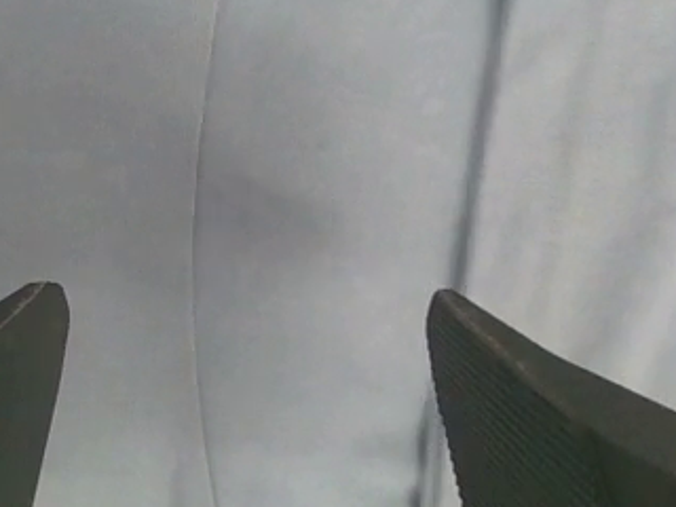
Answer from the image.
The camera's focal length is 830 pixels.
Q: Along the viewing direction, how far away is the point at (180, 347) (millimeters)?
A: ~193 millimeters
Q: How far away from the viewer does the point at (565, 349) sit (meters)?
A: ~0.224 meters
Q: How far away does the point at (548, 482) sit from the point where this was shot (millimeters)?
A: ~94 millimeters
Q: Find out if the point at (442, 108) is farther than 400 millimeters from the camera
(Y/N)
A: N
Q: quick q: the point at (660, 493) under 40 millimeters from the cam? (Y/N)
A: N
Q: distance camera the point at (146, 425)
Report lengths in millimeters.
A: ~197 millimeters
